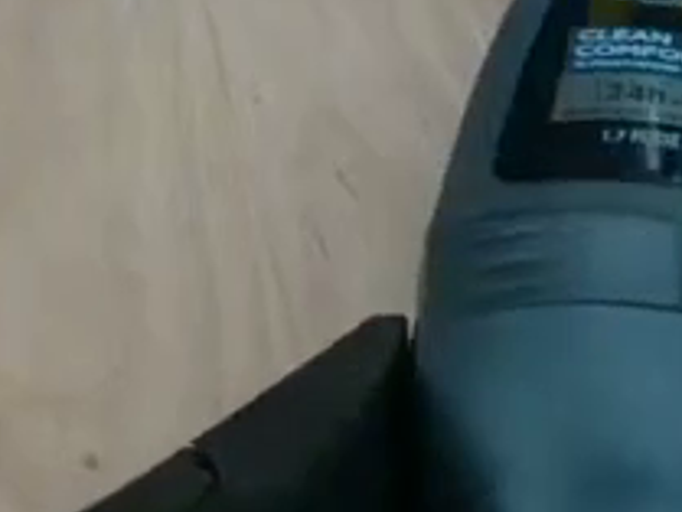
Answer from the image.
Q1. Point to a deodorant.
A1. [637, 288]

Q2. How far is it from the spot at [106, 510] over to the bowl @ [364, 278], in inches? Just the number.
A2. not visible

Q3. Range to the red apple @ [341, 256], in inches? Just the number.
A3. not in frame

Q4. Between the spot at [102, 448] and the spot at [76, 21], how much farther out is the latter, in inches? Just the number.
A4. 1.1

